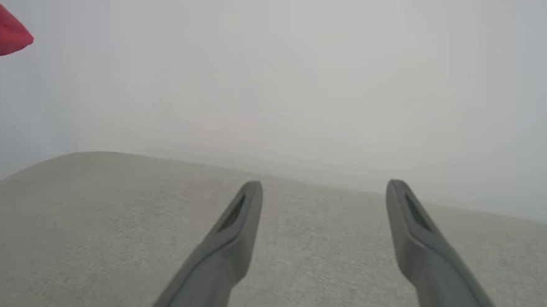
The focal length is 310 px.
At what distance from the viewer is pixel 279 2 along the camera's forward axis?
482 mm

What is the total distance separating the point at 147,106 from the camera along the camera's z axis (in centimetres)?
71.3

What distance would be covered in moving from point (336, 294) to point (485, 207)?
0.39 metres

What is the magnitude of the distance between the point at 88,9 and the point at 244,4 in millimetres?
360

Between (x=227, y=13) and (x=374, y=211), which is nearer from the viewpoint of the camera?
(x=374, y=211)

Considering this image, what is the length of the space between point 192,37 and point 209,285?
576mm

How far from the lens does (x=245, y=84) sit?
57.9cm

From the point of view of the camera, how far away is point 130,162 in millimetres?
551

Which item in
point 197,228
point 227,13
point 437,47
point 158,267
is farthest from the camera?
point 227,13

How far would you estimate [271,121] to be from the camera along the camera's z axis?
59.3 cm

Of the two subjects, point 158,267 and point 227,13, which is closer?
point 158,267

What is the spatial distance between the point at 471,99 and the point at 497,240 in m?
0.22

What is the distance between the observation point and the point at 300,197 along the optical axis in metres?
0.41

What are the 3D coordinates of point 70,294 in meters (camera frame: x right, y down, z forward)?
(-0.176, 0.123, 0.299)

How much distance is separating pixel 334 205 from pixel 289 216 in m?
0.06

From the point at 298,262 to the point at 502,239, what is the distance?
22.2 centimetres

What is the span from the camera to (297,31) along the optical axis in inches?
19.33

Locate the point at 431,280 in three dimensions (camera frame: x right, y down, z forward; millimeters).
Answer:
(36, 29, 67)

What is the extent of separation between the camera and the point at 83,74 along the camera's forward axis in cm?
75.1

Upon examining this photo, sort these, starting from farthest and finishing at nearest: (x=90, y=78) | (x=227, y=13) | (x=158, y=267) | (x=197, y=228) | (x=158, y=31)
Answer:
(x=90, y=78) > (x=158, y=31) > (x=227, y=13) > (x=197, y=228) > (x=158, y=267)

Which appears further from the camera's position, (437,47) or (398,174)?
(398,174)

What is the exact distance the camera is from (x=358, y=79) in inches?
19.14

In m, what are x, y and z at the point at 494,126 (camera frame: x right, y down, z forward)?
(0.338, -0.040, 0.430)
